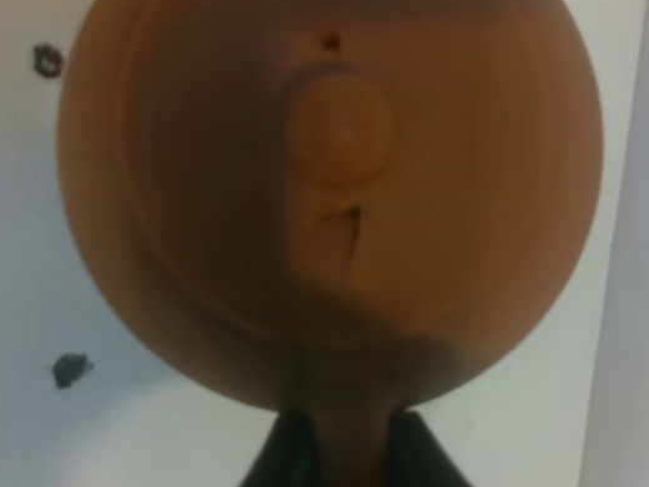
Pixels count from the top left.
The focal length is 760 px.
How much further from the camera does pixel column 627, row 457 appear to be than pixel column 4, row 102? A rough figure will do. Answer in a sentence.
The range offset of pixel column 627, row 457 beyond pixel column 4, row 102 is 29 centimeters.
What distance is pixel column 75, row 247 from the camera at? A rough figure will do. Answer in a sentence.
From the lens, pixel column 75, row 247 is about 19 centimeters away.
I'd like the distance from the camera to pixel column 477, row 481. A rough figure will do. Answer in a sentence.
The camera is separated from pixel column 477, row 481 by 36 centimeters.
How much distance lies between pixel column 625, row 412 and pixel column 4, row 102, point to point? A rough figure will do. Answer in a sentence.
The straight-line distance between pixel column 625, row 412 and pixel column 4, row 102 is 39 centimeters.
